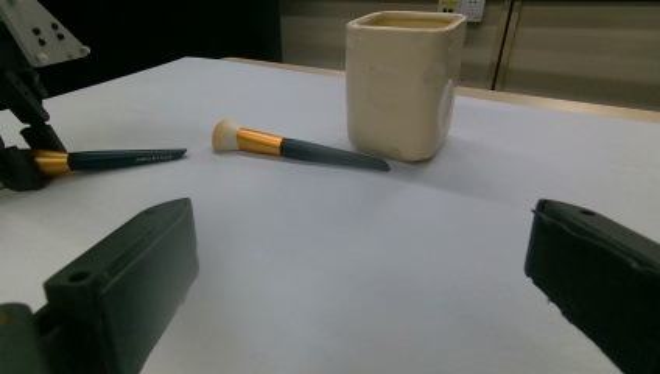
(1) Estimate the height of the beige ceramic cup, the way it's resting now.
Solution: About 4.3 in.
